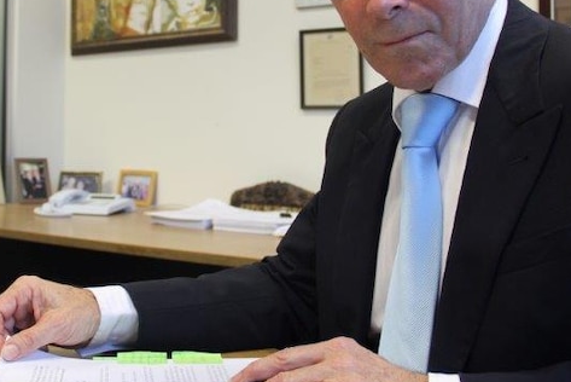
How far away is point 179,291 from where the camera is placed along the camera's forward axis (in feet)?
3.66

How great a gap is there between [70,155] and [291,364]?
9.05ft

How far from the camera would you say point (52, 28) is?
3.28 metres

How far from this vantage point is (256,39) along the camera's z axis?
2.75 m

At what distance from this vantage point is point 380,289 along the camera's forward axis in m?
1.07

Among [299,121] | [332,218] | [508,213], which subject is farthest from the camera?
[299,121]

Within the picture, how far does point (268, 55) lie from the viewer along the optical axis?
2724 millimetres

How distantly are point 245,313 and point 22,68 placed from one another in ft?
7.94

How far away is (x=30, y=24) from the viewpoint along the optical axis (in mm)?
3188

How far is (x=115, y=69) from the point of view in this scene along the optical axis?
3145 mm

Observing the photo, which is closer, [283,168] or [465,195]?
[465,195]

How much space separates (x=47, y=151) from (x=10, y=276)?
81 cm

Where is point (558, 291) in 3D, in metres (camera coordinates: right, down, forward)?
(0.31, 0.11, 0.88)

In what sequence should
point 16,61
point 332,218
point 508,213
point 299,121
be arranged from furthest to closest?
1. point 16,61
2. point 299,121
3. point 332,218
4. point 508,213

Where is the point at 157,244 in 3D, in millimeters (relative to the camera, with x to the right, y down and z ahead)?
(-337, 141, 1958)

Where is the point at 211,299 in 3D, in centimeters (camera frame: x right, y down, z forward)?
(-11, 16, 112)

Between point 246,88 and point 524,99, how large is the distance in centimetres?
190

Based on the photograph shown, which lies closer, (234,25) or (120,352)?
(120,352)

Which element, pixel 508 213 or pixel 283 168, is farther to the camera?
pixel 283 168

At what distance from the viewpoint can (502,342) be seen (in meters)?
0.89

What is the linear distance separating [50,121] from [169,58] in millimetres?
713

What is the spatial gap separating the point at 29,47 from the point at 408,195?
263 centimetres

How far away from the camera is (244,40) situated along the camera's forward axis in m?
2.78
